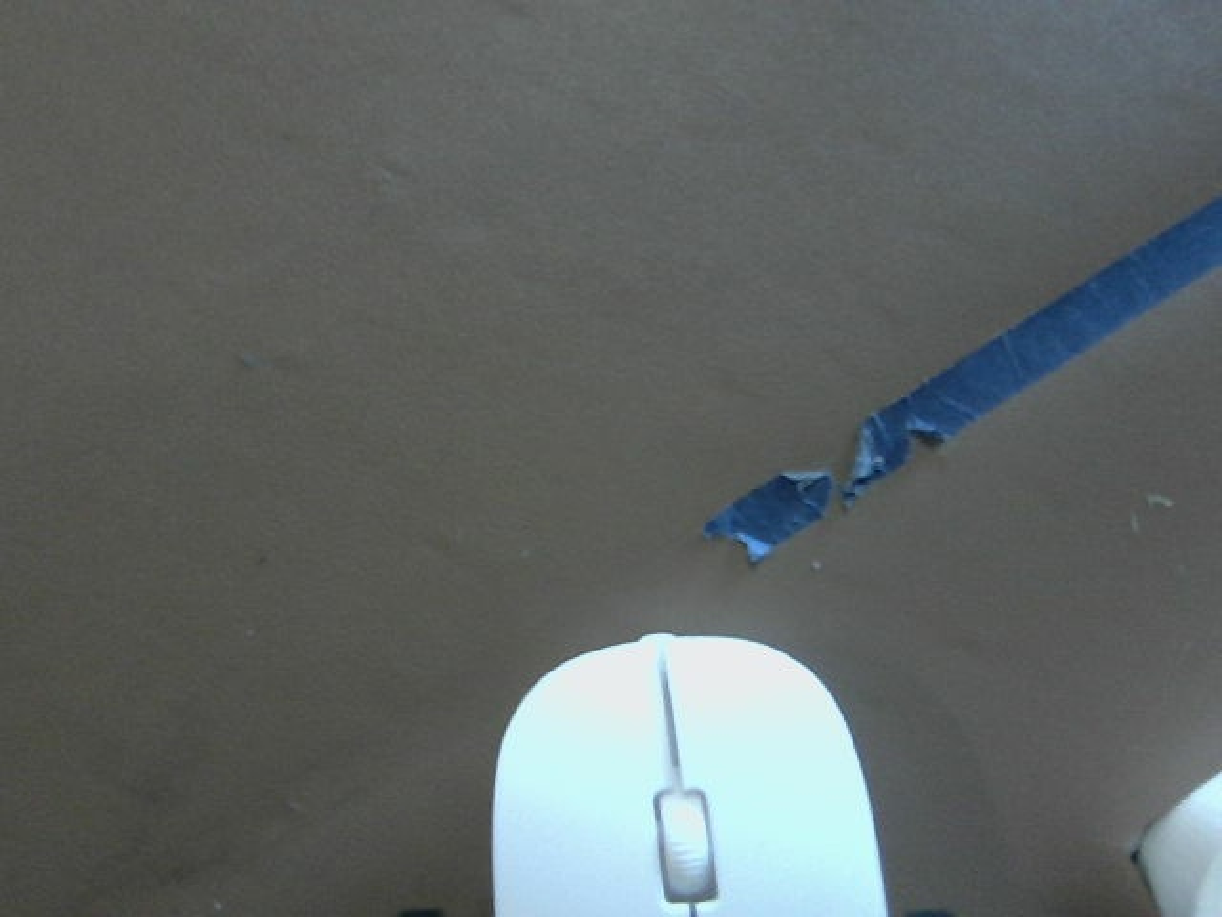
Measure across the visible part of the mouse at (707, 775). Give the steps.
Physical size ~ 5.3 cm
Opposite edges: (495, 775), (862, 775)
Size in the image = 862 - 495 = 367 px
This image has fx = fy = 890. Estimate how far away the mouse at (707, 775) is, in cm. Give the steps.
Depth = focal length * physical size / size in the image = 890 * 5.3 / 367 = 12.9 cm
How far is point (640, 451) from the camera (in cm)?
14.6
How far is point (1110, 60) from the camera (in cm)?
14.6
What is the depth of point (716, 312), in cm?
14.6
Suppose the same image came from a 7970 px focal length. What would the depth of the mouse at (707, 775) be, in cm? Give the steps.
Depth = focal length * physical size / size in the image = 7970 * 5.3 / 367 = 115.1 cm
